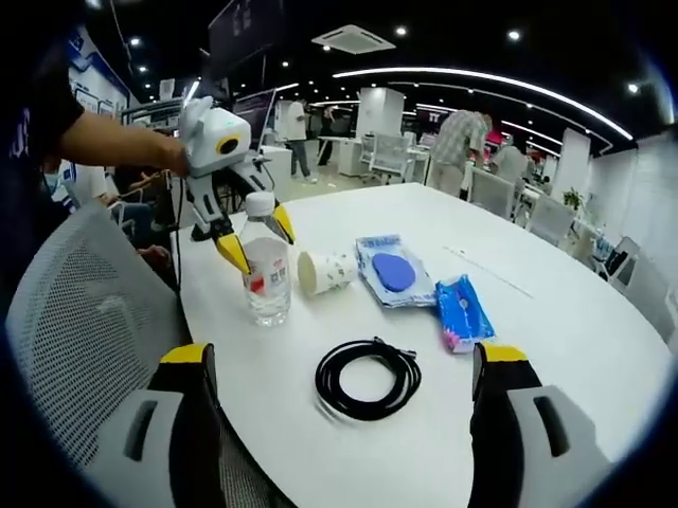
camera range to pixel [213, 230] (centimeters) = 20.9
camera range to pixel [331, 372] (centimeters) = 22.8
lens-to-pixel [461, 397] distance (centimeters) = 20.6
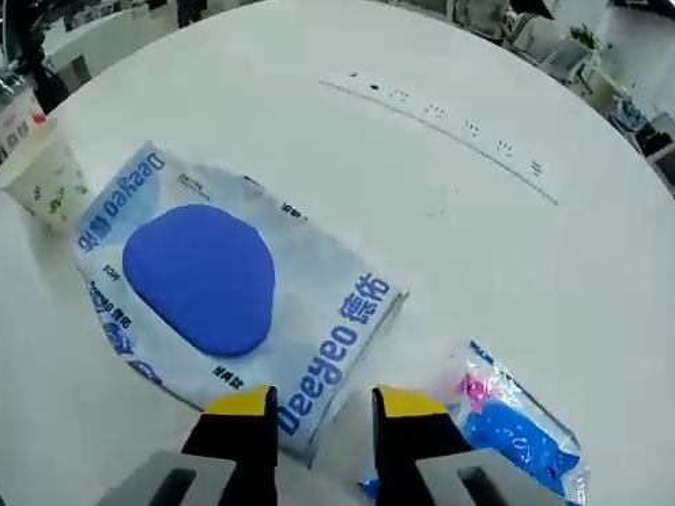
camera range to pixel [226, 340] (centimeters) = 13.3
camera range to pixel [421, 403] (centimeters) = 8.5
lens-to-pixel [279, 357] distance (centimeters) = 13.0
